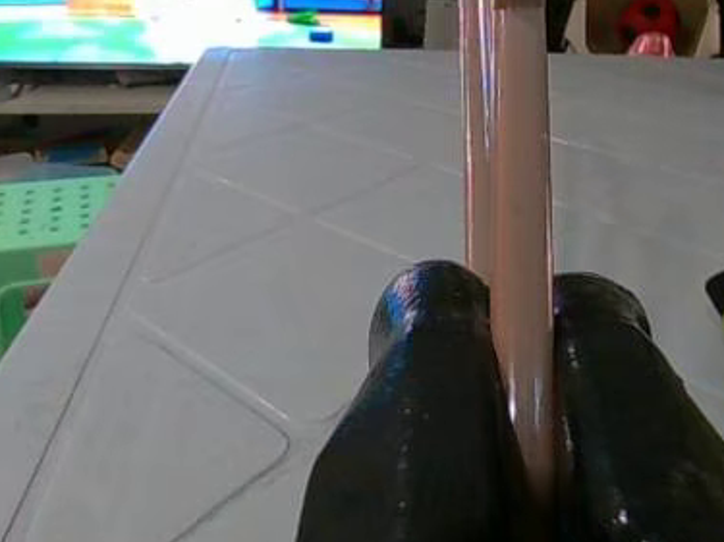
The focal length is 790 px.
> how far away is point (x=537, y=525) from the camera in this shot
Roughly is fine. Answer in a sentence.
The estimated depth of point (x=537, y=525) from the camera is 7cm.
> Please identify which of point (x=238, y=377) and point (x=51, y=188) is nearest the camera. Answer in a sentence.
Looking at point (x=238, y=377) and point (x=51, y=188), the camera sits closer to point (x=238, y=377).
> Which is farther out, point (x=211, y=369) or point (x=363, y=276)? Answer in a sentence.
Of the pair point (x=211, y=369) and point (x=363, y=276), the one farther out is point (x=363, y=276).
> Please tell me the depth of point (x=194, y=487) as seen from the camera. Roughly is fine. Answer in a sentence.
The distance from the camera to point (x=194, y=487) comes out to 21cm.
